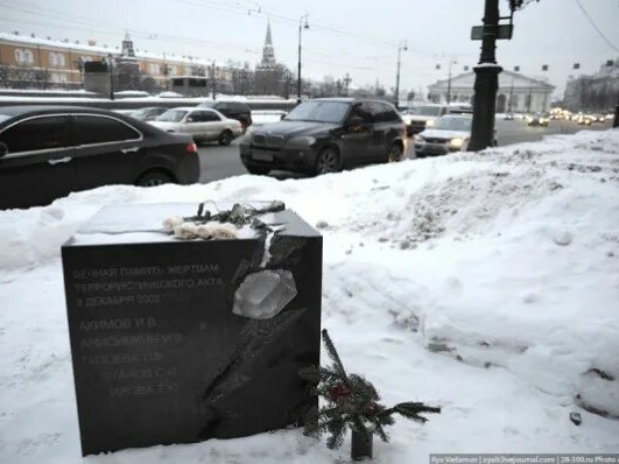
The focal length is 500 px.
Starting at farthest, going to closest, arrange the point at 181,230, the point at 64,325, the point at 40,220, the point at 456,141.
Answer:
the point at 456,141 > the point at 40,220 > the point at 64,325 > the point at 181,230

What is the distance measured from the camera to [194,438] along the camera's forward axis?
2491 millimetres

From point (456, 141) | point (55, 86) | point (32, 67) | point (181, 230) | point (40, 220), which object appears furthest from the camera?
point (32, 67)

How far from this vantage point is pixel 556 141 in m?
12.8

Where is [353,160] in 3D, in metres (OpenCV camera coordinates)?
(0.97, -1.57, 10.96)

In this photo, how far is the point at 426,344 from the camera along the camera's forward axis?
3.43 metres

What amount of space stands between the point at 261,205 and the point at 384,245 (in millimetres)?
2043

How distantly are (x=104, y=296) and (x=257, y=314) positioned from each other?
2.33ft

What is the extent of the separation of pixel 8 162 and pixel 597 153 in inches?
334

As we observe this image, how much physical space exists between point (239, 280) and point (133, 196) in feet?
14.5

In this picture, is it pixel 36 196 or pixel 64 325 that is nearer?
pixel 64 325

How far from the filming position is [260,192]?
23.5 ft

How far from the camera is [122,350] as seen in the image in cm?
233

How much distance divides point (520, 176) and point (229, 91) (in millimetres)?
73429

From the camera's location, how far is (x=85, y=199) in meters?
5.92

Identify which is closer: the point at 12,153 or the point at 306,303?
the point at 306,303

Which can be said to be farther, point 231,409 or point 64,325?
point 64,325

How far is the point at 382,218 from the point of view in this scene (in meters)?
5.62

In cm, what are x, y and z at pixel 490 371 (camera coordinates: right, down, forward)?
(114, 88, 319)

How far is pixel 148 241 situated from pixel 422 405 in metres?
1.54

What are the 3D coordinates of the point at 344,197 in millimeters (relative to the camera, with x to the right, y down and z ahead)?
(482, -476, 6910)

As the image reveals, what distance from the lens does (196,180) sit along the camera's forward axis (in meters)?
7.83

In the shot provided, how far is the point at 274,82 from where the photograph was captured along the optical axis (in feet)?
242
